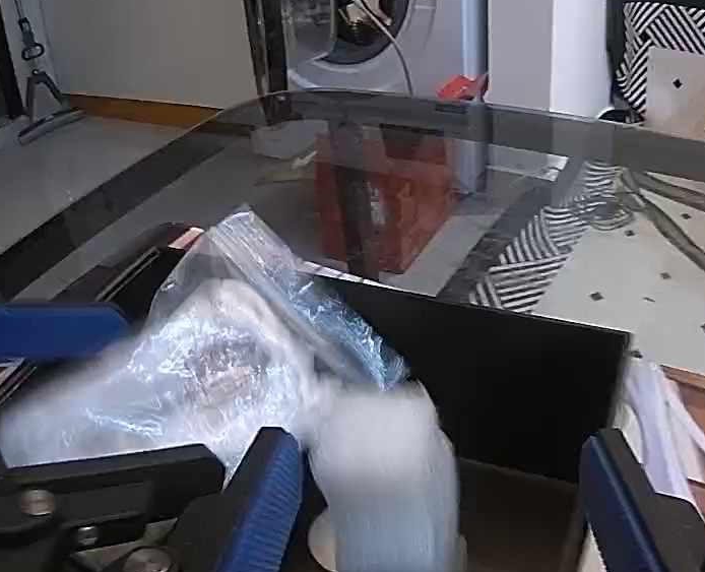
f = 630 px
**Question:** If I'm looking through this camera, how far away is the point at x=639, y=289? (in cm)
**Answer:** 33.9

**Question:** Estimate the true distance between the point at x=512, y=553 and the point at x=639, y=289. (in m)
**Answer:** 0.210

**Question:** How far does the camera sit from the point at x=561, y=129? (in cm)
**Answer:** 48.4

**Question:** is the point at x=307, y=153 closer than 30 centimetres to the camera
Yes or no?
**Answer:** no

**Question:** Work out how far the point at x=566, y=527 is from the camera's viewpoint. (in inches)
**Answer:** 7.5

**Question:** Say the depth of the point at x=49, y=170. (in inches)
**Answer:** 70.7

